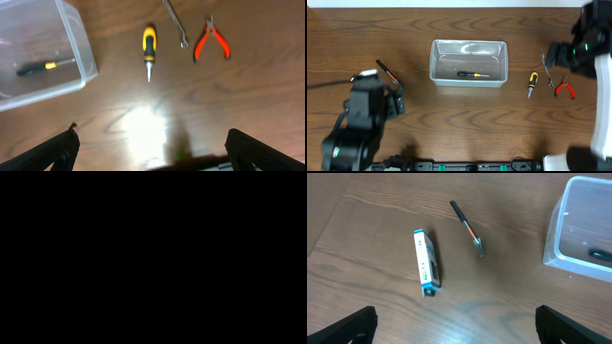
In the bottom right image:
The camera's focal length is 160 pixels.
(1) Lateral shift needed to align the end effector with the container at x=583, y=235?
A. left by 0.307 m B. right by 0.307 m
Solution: B.
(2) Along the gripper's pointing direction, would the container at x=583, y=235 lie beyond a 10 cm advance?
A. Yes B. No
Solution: A.
